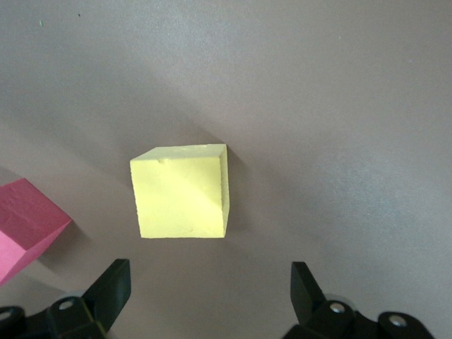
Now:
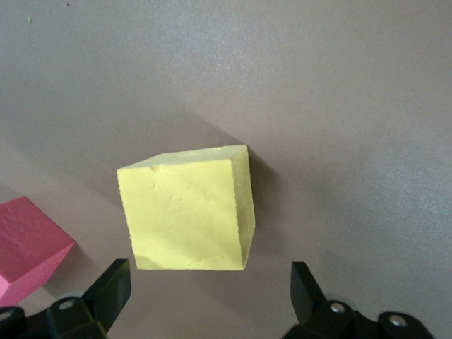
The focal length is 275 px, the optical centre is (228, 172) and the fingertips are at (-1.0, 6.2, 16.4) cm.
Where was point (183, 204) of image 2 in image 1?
[181, 188]
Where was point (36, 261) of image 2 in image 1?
[43, 234]
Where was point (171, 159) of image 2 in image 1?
[169, 154]
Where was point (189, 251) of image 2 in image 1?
[184, 224]
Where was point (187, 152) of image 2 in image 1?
[179, 148]
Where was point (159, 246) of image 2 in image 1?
[161, 220]
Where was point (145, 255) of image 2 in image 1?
[149, 227]
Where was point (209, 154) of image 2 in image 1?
[199, 150]
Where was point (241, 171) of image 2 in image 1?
[223, 165]
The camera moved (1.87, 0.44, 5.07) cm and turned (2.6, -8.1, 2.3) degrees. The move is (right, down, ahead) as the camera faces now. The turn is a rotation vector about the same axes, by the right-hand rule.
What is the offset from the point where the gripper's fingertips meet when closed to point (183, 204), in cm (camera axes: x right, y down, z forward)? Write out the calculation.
Same point in image 1: (181, 188)
Lens distortion: small
Without the rotation = (181, 188) rotated by (-2.6, 8.1, -2.3) degrees = (221, 201)
Disparity in x = 221 - 183 = 38 px
Pixels from centre = 221 - 228 = -7 px
Depth = (focal length · move right - pixels from centre · move ahead) / disparity = (275 · 1.87 - (-7) · 5.07) / 38 = (514.25 - (-35.49)) / 38 = 549.74 / 38 = 14.5 cm
Right of the camera = (x - centre x) · depth / focal length = (183 - 228) · 14.5 / 275 = -2.4 cm
Down from the camera = (y - centre y) · depth / focal length = (204 - 172) · 14.5 / 275 = 1.7 cm
From the fingertips = (right, down, depth) - fingertips = (-2.4, 1.7, 14.5) - (-1.0, 6.2, 16.4) = (-1.4, -4.5, -1.9) cm
Between the fingers? no
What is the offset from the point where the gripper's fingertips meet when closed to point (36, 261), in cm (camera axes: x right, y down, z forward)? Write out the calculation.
Same point in image 1: (43, 234)
Lens distortion: small
Without the rotation = (43, 234) rotated by (-2.6, 8.1, -2.3) degrees = (96, 248)
Disparity in x = 96 - 36 = 60 px
Pixels from centre = 96 - 228 = -132 px
Depth = (focal length · move right - pixels from centre · move ahead) / disparity = (275 · 1.87 - (-132) · 5.07) / 60 = (514.25 - (-669.24)) / 60 = 1183.49 / 60 = 19.7 cm
Right of the camera ≈ -13.9 cm
Down from the camera ≈ 6.5 cm
From the fingertips = (right, down, depth) - fingertips = (-13.9, 6.5, 19.7) - (-1.0, 6.2, 16.4) = (-12.9, 0.3, 3.3) cm
Between the fingers? no
